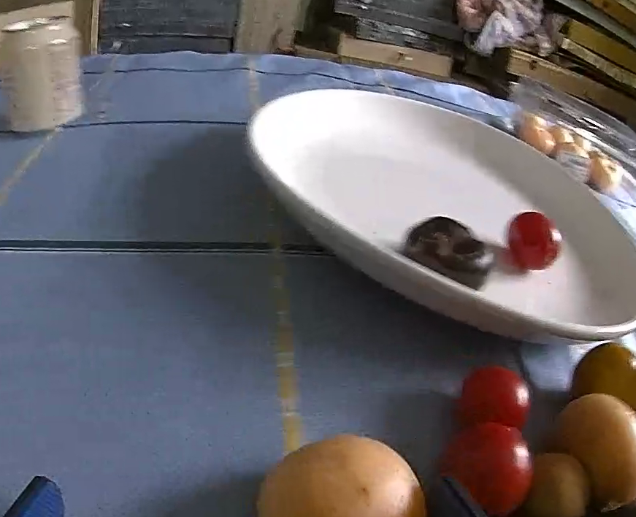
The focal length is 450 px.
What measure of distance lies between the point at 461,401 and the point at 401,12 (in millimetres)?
1308

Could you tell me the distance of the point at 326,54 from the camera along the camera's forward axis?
1.230 meters

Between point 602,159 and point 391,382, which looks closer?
point 391,382

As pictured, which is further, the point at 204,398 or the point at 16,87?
the point at 16,87

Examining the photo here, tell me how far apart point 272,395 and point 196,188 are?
14.2 cm

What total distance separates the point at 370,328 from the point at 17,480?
143 mm

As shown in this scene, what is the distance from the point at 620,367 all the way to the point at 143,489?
0.596ft

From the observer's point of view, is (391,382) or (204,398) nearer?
(204,398)

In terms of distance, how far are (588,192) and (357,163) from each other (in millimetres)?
181

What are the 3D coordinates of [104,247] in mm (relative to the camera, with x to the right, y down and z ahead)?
(-98, -8, 193)

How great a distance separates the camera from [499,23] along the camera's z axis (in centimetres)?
109.3

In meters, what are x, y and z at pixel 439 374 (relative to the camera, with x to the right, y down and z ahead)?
(0.049, 0.044, 0.170)

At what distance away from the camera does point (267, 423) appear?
0.454 feet

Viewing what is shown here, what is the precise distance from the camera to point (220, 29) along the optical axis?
1158 millimetres

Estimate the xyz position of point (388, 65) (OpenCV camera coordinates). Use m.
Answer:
(0.226, -0.584, 1.254)

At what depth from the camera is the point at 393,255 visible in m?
0.161

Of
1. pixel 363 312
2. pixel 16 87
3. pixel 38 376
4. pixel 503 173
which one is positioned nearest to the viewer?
pixel 38 376

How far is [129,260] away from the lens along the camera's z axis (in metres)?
0.189

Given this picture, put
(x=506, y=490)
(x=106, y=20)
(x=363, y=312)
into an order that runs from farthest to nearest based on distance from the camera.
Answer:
(x=106, y=20), (x=363, y=312), (x=506, y=490)

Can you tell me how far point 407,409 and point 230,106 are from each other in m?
0.302

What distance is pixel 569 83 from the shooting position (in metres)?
1.194

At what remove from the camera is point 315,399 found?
15.0 cm

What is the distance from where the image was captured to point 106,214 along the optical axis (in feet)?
0.703
